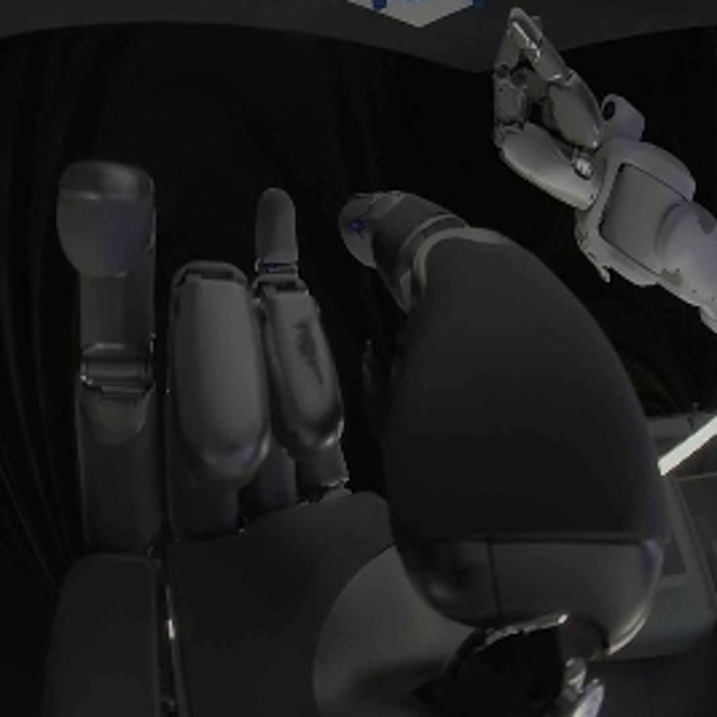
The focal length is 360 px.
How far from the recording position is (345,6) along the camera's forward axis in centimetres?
33.3

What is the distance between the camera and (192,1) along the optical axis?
0.238 metres

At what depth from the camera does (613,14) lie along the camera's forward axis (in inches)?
15.46

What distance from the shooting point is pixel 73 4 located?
0.555 ft

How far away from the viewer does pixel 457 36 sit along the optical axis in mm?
484

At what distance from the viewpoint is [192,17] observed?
0.263 meters

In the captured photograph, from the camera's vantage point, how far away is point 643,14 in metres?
0.378

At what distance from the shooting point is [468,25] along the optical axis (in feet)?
1.444
